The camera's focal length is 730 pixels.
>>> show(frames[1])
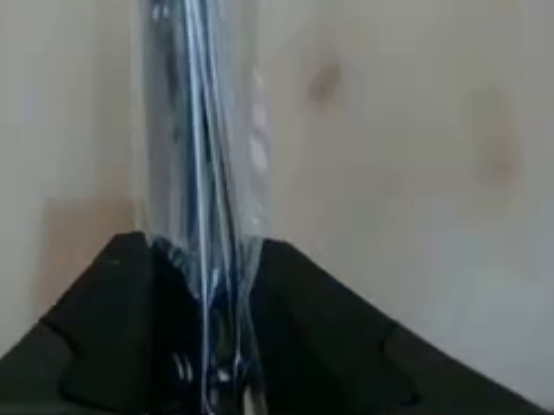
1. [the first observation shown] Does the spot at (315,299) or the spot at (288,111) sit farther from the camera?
The spot at (288,111)
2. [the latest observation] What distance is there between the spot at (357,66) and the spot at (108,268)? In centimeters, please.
7.8 centimeters
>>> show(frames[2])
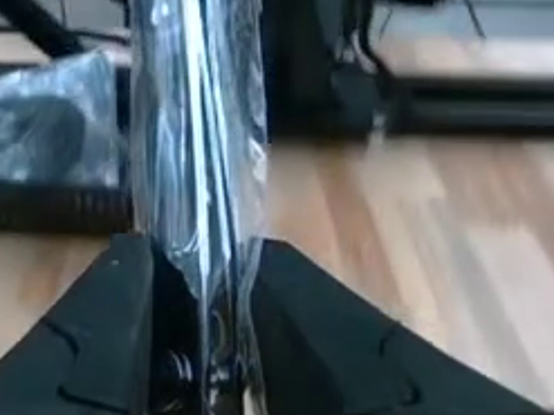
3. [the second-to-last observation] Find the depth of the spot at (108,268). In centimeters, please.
8.9 centimeters
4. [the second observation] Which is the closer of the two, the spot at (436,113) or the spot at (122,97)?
The spot at (122,97)
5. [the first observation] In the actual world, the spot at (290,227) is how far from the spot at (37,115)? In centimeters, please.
5.5 centimeters
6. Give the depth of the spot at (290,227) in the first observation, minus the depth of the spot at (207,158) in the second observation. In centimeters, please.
2.8 centimeters
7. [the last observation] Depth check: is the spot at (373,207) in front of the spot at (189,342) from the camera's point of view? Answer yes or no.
No
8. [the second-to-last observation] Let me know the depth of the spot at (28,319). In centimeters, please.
13.0 centimeters
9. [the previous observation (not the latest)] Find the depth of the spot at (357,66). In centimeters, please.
14.8 centimeters
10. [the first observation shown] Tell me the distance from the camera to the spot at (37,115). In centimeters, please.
14.1 centimeters
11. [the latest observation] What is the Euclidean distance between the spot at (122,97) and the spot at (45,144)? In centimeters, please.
7.4 centimeters
